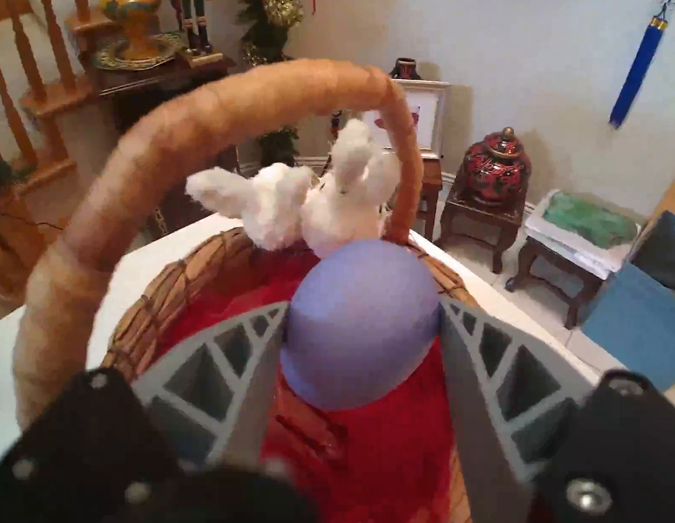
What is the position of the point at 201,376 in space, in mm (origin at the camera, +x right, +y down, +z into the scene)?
(-31, 27, 97)

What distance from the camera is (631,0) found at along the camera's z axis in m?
0.894

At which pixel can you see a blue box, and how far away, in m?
(673, 302), 0.979 m

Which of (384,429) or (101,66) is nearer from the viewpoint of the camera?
(384,429)

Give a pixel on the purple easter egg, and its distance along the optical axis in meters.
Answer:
(362,323), 0.106 meters

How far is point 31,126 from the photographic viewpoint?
3.672 ft

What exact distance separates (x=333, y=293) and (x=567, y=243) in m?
1.218

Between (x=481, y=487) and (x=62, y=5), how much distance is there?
4.654ft

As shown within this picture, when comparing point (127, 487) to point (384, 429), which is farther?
point (384, 429)

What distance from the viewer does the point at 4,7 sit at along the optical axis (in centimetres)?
87.1

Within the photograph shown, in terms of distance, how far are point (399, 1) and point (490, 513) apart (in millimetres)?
1437

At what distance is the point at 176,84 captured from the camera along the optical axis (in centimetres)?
102.8

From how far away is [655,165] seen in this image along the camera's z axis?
1110mm

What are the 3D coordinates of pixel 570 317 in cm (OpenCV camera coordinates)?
(73.6, 19.2, 126.7)

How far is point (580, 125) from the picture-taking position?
1194 mm

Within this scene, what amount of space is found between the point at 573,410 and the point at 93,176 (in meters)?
1.496

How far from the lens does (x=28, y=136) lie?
44.18 inches

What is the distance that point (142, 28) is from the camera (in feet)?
3.071

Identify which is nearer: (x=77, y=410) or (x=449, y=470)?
(x=77, y=410)
